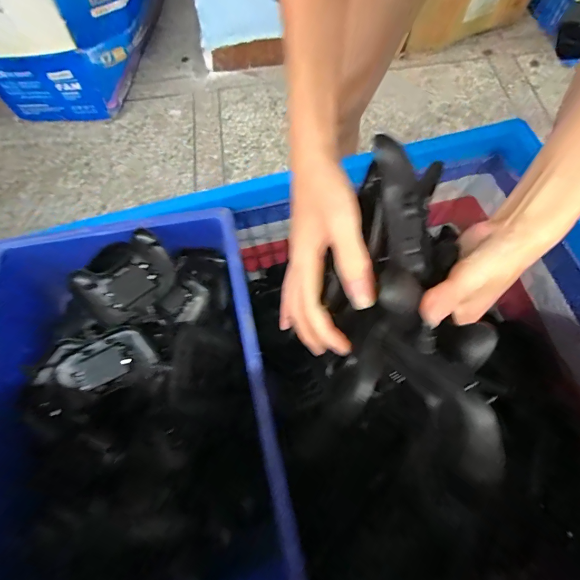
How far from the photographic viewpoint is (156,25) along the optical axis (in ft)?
4.28

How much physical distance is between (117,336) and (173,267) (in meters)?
0.11

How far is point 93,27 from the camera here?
97.0cm

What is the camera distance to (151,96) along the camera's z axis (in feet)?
3.92

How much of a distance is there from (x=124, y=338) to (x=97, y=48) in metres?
1.03

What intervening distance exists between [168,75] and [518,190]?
1.37m

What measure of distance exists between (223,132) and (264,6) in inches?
14.75

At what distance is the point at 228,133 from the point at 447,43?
2.670ft

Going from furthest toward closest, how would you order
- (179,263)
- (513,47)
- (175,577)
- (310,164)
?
(513,47) → (179,263) → (175,577) → (310,164)

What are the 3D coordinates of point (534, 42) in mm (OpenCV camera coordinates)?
(819, -826, 1154)

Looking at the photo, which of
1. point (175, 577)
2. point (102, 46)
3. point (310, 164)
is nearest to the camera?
point (310, 164)

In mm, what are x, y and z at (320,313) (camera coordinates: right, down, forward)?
(22, 17, 246)

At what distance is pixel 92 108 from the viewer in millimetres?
1134

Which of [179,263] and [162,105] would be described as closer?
[179,263]

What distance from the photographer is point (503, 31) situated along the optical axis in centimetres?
118.6

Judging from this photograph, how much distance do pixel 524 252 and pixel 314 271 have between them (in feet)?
0.46

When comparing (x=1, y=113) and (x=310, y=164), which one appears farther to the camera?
(x=1, y=113)

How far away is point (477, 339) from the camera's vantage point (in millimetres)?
210

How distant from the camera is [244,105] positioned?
1165 mm

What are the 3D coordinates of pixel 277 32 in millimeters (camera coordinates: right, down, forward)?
(-42, -828, 1109)

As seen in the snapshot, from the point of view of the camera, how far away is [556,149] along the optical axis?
0.24 meters

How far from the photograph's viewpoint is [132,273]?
1.438 feet

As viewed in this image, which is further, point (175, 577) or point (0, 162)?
point (0, 162)
